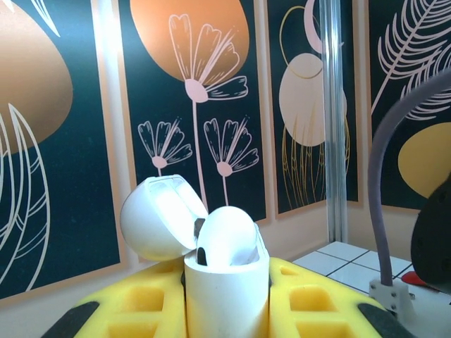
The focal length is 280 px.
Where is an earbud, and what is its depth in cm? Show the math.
Pixel: (227, 235)
Edges: (198, 236), (256, 236)
Span in the image = 256 − 198 = 58 px
Real span ≈ 1.6 cm
Depth = focal length × real span / span in the image = 280 × 1.6 / 58 = 7.7 cm
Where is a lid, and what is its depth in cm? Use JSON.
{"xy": [160, 213], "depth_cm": 7.0}
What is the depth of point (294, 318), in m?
0.062
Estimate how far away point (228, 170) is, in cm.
60.7
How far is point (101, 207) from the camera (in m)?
0.455
